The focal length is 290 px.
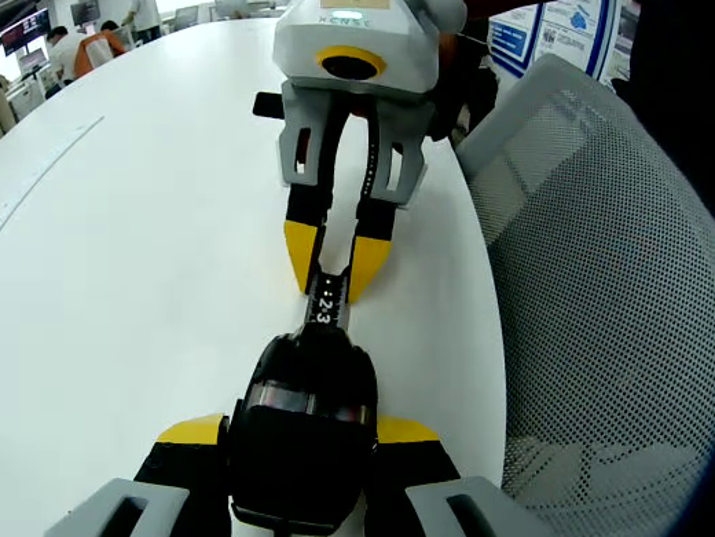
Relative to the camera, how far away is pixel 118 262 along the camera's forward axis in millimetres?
180

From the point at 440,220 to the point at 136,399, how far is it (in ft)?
0.89

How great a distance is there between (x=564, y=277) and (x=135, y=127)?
0.56m

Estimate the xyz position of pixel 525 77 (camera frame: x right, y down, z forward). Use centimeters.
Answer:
(20.1, -21.2, 23.8)

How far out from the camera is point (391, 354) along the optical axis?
175mm

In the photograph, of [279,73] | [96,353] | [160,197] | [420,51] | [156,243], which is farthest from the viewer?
[279,73]

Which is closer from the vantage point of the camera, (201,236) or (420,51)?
(420,51)

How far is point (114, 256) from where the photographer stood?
0.18 metres

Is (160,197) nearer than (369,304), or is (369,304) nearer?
(369,304)

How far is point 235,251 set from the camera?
0.20m

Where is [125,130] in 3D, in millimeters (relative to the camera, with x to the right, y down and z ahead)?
(-341, -219, 302)

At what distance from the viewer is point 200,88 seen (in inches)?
15.25

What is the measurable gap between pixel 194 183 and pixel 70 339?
183 mm

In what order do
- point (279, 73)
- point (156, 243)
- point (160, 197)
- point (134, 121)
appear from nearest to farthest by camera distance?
point (156, 243)
point (160, 197)
point (134, 121)
point (279, 73)

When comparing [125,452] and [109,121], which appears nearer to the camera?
[125,452]

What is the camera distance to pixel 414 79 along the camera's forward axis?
0.10m

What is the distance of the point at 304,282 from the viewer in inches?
7.32

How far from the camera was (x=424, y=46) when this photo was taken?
0.08 m

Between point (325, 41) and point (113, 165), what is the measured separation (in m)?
0.33

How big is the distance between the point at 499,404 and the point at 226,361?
0.18 meters

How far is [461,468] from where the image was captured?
0.456 ft

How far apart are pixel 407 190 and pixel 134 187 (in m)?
0.27

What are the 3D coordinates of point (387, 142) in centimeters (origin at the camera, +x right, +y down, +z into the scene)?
(1.8, -7.1, 15.4)
